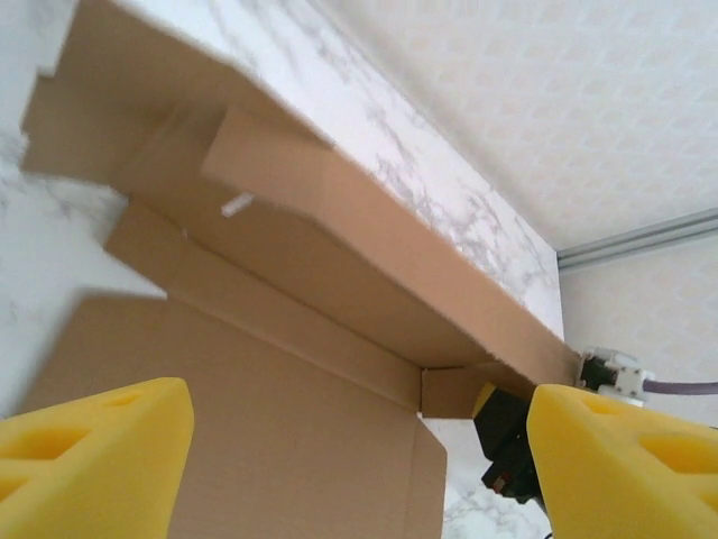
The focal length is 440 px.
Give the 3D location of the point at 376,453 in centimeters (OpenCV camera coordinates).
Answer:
(1.7, 16.4, 38.7)

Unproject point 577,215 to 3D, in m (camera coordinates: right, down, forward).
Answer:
(0.406, -0.097, 0.808)

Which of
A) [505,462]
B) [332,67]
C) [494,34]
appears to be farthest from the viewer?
[494,34]

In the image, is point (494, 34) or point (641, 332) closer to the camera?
point (494, 34)

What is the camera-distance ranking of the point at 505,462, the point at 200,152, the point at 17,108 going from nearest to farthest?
1. the point at 200,152
2. the point at 17,108
3. the point at 505,462

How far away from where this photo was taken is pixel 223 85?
7.15 inches

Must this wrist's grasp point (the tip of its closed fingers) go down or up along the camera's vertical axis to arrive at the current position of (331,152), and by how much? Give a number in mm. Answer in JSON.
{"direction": "up", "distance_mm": 84}

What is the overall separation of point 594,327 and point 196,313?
0.763m

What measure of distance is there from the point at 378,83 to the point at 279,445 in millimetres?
441

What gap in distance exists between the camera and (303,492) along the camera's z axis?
32.0 centimetres

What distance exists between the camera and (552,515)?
85 millimetres

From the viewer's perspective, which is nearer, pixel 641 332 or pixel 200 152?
pixel 200 152

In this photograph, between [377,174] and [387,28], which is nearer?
[377,174]

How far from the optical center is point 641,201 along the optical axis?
74.9cm

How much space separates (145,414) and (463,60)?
0.596 metres

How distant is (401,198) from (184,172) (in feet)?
1.057

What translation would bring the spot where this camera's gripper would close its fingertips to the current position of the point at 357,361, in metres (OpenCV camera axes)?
(-0.001, 0.055, 0.305)

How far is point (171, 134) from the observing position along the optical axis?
214 millimetres

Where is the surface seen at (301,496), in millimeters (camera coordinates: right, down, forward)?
(-41, 167, 317)

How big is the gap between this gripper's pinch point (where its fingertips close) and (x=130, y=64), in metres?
0.169

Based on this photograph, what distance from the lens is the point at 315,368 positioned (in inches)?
14.33

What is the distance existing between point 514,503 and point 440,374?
24.2 centimetres

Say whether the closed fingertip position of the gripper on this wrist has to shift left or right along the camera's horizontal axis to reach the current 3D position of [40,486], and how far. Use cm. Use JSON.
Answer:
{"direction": "left", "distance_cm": 4.1}

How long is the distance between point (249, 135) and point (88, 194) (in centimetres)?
14.8

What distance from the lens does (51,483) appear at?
0.184ft

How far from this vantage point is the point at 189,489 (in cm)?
26.5

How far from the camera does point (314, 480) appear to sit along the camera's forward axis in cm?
33.0
